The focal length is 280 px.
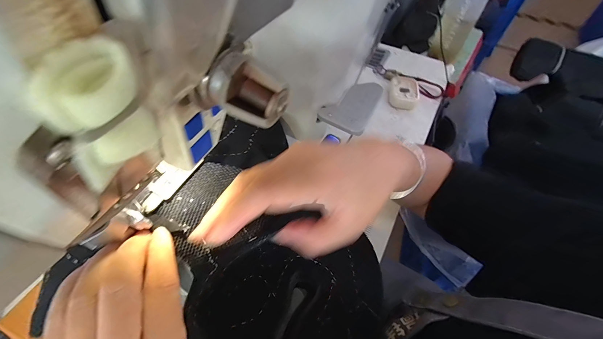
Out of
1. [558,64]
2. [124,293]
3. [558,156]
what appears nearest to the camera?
[124,293]

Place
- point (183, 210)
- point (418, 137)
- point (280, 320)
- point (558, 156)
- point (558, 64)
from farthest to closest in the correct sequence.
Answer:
point (558, 64), point (558, 156), point (418, 137), point (280, 320), point (183, 210)

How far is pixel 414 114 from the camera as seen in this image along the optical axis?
0.523 metres

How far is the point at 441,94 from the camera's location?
55.1cm

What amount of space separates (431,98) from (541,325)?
439 millimetres

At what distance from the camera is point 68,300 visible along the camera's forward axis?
138mm

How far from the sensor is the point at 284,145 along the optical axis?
415 mm

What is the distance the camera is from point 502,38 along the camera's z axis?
1.626 m

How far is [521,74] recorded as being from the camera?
2.446 ft

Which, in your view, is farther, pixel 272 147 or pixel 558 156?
pixel 558 156

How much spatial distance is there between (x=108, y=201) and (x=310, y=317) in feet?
0.781

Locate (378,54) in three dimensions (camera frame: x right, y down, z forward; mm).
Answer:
(178, -264, 636)

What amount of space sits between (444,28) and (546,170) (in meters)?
0.391

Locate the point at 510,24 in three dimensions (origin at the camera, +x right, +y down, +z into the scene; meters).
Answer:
(1.195, -0.830, 1.579)

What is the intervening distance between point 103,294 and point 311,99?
1.061ft

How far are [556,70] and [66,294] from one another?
96.4 centimetres

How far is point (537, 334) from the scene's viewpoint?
194 mm

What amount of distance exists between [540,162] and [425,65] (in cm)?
32.8

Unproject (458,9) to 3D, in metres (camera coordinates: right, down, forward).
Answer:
(0.331, -0.336, 0.581)

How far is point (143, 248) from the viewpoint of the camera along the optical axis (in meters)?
0.167

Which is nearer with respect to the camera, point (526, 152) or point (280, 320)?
point (280, 320)

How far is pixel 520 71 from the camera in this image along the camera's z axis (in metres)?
0.738

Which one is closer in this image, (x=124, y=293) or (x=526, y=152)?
(x=124, y=293)
